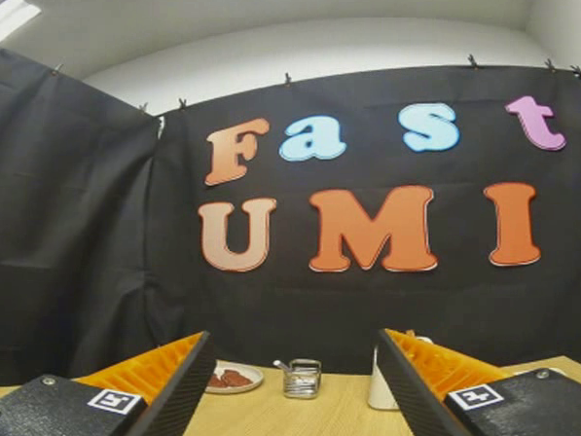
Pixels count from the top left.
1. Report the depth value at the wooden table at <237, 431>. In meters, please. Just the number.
0.50
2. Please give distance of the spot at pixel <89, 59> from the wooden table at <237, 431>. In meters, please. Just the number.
2.73
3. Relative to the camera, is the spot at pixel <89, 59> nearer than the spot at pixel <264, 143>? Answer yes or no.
no
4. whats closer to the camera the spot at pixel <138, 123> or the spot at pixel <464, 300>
spot at pixel <464, 300>
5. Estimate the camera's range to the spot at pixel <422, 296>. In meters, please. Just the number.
0.88
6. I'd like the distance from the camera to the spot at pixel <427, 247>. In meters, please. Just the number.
0.91
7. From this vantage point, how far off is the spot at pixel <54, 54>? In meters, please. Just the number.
1.65
